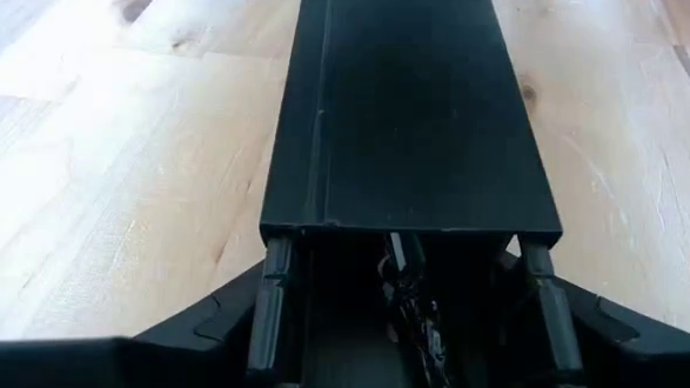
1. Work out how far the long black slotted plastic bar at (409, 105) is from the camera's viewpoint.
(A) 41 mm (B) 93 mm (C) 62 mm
B
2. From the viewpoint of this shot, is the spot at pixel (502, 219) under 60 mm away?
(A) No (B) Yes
A
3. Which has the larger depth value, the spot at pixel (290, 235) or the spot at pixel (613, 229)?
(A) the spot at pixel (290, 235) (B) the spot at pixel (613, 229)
B
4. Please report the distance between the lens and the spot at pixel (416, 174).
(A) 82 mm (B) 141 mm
A
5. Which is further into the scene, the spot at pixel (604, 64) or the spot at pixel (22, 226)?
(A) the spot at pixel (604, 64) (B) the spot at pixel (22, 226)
A
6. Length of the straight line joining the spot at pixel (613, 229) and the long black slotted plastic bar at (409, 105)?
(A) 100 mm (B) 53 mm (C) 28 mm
A
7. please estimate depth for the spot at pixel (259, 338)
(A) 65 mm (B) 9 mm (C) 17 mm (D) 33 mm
A
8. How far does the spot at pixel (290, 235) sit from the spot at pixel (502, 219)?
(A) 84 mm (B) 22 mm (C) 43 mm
C
